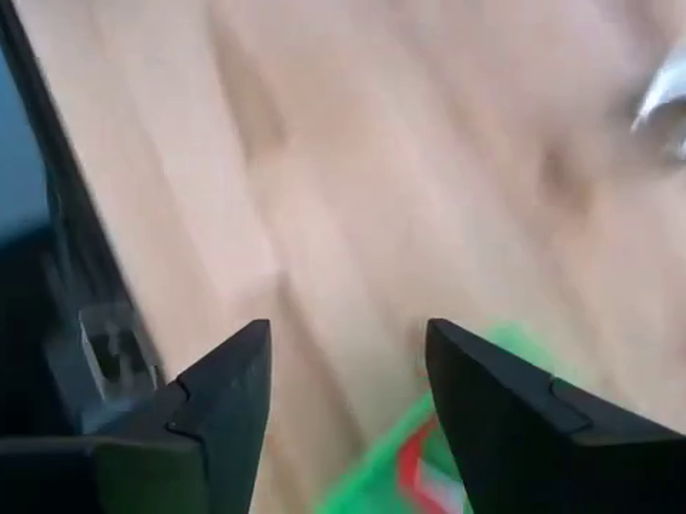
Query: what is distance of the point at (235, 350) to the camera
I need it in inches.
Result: It's about 3.3 in away.
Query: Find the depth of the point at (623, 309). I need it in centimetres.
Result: The point at (623, 309) sits about 23.9 cm away.
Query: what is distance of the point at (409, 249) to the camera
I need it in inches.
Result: That's 10.0 in.
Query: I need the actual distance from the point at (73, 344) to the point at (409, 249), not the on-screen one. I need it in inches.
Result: I'd say 7.1 in.
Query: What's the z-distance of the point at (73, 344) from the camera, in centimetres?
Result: It's roughly 22.3 cm from the lens.
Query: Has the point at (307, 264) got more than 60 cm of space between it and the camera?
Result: No.
